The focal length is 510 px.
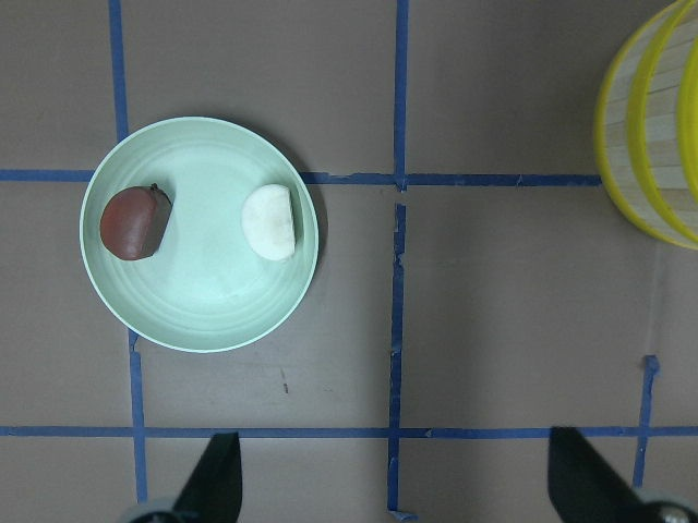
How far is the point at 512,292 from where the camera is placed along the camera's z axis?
464 millimetres

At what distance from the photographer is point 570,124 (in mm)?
442

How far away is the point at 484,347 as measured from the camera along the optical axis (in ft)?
1.546

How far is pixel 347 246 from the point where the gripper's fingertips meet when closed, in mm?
306

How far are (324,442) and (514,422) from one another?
0.597ft

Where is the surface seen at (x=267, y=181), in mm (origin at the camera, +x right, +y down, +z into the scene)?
(-73, -71, 439)

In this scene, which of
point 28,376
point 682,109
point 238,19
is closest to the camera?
point 682,109

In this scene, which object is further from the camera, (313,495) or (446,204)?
(313,495)

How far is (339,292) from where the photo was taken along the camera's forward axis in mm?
463

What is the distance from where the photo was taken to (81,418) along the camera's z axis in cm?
47.8

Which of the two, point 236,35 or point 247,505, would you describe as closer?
point 236,35

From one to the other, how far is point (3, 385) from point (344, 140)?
390mm

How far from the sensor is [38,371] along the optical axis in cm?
47.0

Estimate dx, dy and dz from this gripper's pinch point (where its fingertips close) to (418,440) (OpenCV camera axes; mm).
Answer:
(51, 113, 325)

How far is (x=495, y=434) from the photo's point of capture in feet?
1.586

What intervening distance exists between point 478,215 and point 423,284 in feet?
0.261

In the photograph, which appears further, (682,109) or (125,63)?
(125,63)

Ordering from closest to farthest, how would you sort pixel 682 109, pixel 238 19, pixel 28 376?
pixel 682 109, pixel 238 19, pixel 28 376

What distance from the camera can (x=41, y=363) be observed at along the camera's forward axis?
469mm

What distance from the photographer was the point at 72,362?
469mm

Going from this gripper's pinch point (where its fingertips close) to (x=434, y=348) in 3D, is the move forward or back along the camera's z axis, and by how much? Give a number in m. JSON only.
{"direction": "forward", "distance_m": 0.311}

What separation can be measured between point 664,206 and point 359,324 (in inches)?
10.48

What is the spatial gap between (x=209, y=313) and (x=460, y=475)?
0.936ft

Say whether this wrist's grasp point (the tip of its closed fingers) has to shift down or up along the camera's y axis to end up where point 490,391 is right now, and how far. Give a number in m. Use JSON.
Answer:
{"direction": "down", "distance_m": 0.064}

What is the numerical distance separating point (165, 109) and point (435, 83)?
0.770 ft

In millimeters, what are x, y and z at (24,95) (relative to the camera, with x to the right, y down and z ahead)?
(-282, -145, 433)

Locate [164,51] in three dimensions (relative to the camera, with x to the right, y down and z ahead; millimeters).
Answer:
(-160, -180, 430)
